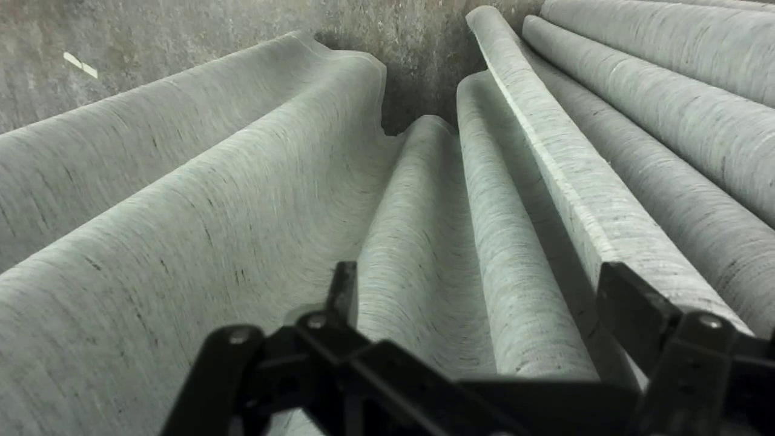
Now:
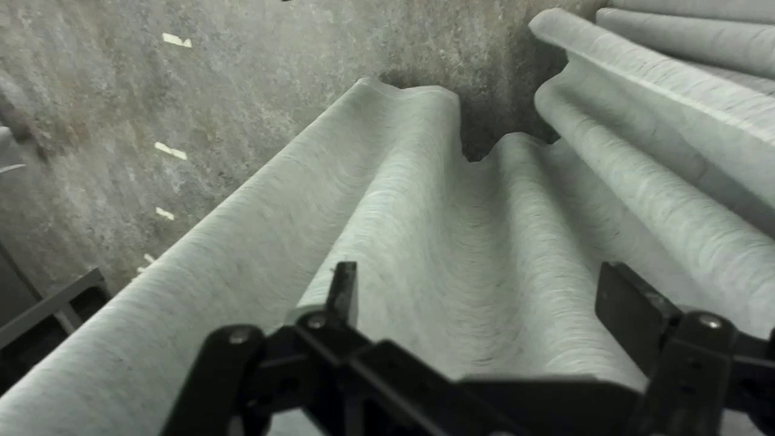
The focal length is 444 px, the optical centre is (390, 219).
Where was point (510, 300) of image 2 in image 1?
[357, 257]
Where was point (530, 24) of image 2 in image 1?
[467, 17]
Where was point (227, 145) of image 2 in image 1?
[145, 71]
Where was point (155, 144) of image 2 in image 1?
[63, 54]
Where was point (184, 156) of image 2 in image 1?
[95, 74]
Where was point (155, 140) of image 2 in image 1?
[64, 50]
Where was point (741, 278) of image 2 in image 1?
[493, 244]
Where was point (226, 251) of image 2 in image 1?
[57, 151]
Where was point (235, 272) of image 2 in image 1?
[64, 175]
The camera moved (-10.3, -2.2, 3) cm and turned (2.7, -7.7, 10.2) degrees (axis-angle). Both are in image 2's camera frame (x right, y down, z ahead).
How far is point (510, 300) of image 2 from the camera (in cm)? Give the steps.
In image 1: (357, 257)
Lens distortion: small
Without the rotation = (357, 257) rotated by (-2.7, 7.7, -10.2) degrees = (426, 278)
Shift in x = 426 - 510 = -84 px
Pixels from centre = 426 - 390 = 36 px
Depth = (focal length × move right - pixels from centre × move ahead) / shift = (444 × (-10.3) - 36 × 3) / (-84) = (-4573.2 - 108) / (-84) = -4681.2 / (-84) = 55.7 cm
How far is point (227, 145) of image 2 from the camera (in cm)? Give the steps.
In image 1: (145, 71)
Lens distortion: small
Without the rotation = (145, 71) rotated by (-2.7, 7.7, -10.2) degrees = (202, 139)
Shift in x = 202 - 227 = -25 px
Pixels from centre = 202 - 390 = -188 px
Depth = (focal length × move right - pixels from centre × move ahead) / shift = (444 × (-10.3) - (-188) × 3) / (-25) = (-4573.2 - (-564)) / (-25) = -4009.2 / (-25) = 160.4 cm
